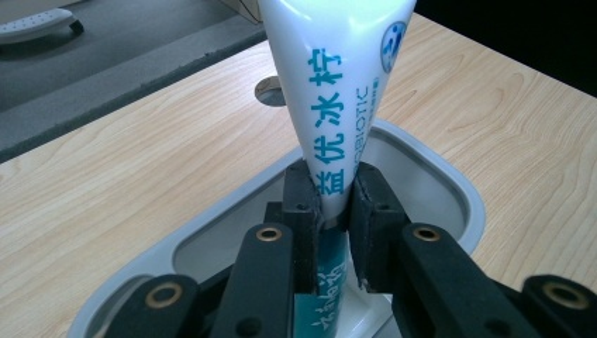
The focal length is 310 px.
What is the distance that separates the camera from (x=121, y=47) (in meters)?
1.36

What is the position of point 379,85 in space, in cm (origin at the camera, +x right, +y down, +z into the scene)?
(1.9, -2.0, 7.2)

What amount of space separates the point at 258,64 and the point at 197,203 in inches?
7.34

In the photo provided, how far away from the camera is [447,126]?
0.977ft

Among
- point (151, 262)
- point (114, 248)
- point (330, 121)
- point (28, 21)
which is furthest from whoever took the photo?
point (28, 21)

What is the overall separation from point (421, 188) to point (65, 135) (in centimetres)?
31.7

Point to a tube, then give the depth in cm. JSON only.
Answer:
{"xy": [337, 106], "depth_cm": 7.0}

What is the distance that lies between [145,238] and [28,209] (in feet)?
0.34

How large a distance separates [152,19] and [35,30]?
0.47 meters

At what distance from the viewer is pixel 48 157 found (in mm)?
273

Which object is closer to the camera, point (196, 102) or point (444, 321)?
point (444, 321)

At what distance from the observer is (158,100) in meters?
0.32

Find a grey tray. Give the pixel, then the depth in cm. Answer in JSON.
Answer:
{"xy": [449, 185], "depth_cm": 13.0}

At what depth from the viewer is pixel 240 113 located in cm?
30.6

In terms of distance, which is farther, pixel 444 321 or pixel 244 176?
pixel 244 176

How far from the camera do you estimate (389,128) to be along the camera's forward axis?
14.3cm

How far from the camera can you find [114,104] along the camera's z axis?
1.15 metres

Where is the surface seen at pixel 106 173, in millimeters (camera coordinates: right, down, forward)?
(-167, 4, 263)

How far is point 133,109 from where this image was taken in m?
0.31
